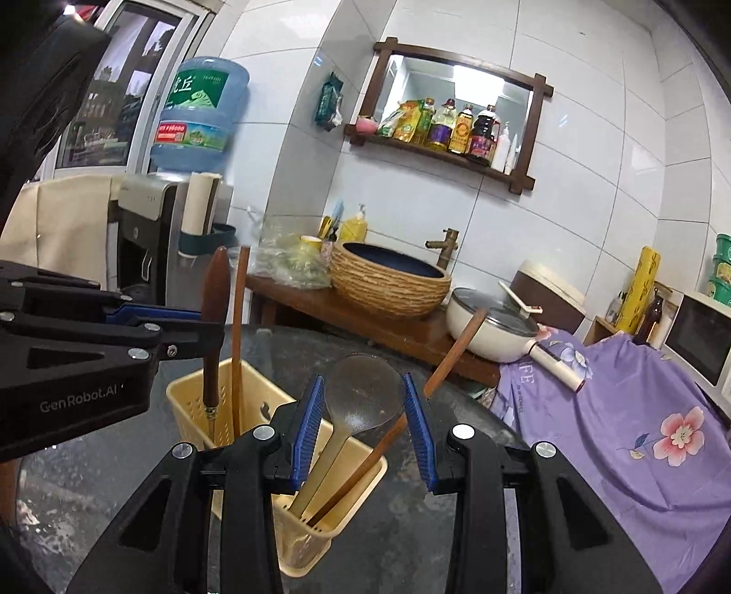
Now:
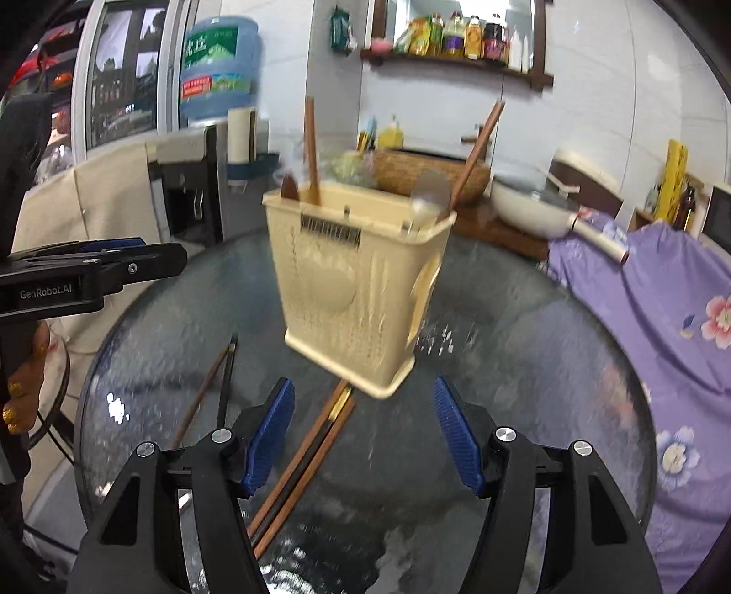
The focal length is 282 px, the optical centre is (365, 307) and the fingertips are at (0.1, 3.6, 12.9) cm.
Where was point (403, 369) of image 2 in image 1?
[315, 555]
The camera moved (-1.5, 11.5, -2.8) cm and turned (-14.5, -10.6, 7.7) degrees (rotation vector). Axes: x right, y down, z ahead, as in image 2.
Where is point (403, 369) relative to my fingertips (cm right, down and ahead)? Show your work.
Match in image 1: (315, 555)
Lens distortion: too large to triangulate
Depth ≈ 25.8 cm
Right of the camera = (x − centre x) × depth / focal length = (403 − 365) × 25.8 / 282 = 3.5 cm
Down from the camera = (y − centre y) × depth / focal length = (369 − 307) × 25.8 / 282 = 5.7 cm
Offset = (right, down, depth) − fingertips = (3.5, 5.7, 25.8) − (0.1, 3.6, 12.9) = (3.4, 2.1, 12.9) cm
Would closing now pinch that exact spot? no
